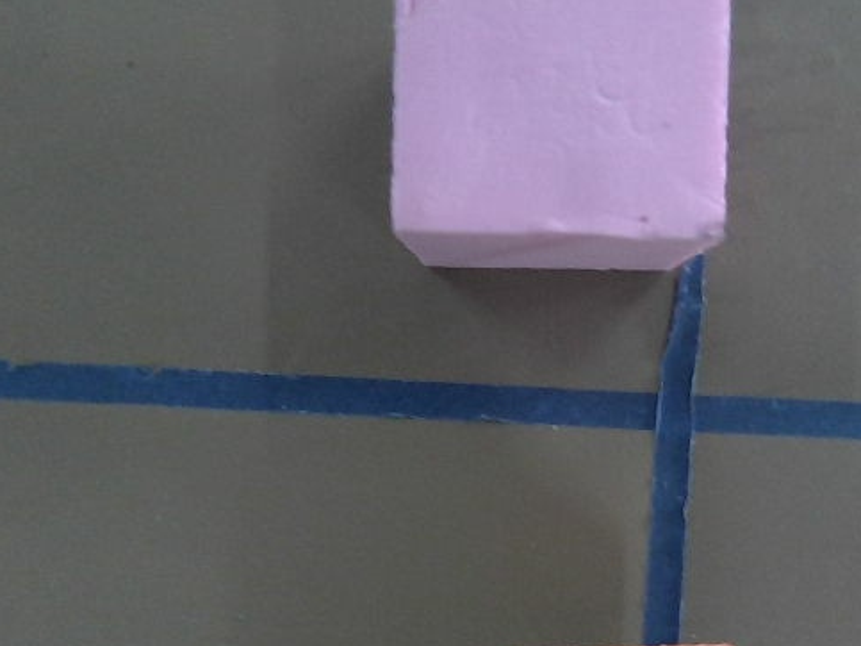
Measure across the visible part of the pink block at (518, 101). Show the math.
Physical size ≈ 6.1 cm
Edge pixels: (397, 100), (727, 105)
Apparent size = √((727 - 397)² + (105 - 100)²) = 330 px
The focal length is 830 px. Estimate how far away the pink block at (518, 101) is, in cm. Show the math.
Depth = focal length · physical size / apparent size = 830 · 6.1 / 330 = 15.3 cm
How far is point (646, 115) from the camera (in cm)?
15.5
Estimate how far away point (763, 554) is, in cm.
21.7
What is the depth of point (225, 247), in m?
0.21
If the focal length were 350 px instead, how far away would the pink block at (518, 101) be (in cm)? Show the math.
Depth = focal length · physical size / apparent size = 350 · 6.1 / 330 = 6.5 cm
